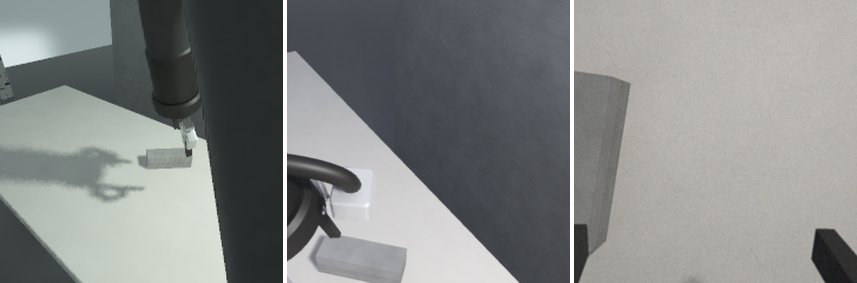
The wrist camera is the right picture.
Tell me the distance between the camera and the point at <659, 170>. Give it in millimeters. Number only. Answer: 263
please estimate depth for the block at <579, 156>
Give it in millimeters. Number only. Answer: 231
what is distance between the block at <579, 156> and the point at <833, 154>
Give it in millimeters. Number only. Answer: 162
What is the Euclidean distance between the point at <579, 83> and the point at <732, 255>, in millimeters? Number only. Answer: 152
What distance separates the point at <579, 83> from the camera, in millimeters? Number only. Answer: 229
Looking at this photo, what's the depth of the point at <732, 255>, in millimeters? Number only. Answer: 259
How far into the scene is the point at <754, 93>, counting from the camera, in millimeters? Number only. Answer: 255
